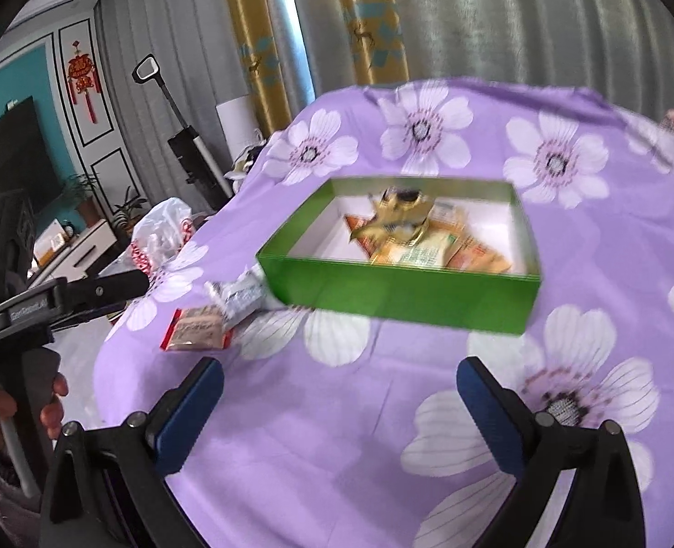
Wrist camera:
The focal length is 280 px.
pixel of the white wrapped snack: [239, 296]
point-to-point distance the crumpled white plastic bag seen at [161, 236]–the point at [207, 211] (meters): 1.076
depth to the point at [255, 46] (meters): 0.896
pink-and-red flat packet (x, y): [195, 330]
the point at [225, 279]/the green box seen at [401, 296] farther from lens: point at [225, 279]
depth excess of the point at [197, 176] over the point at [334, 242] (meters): 0.839
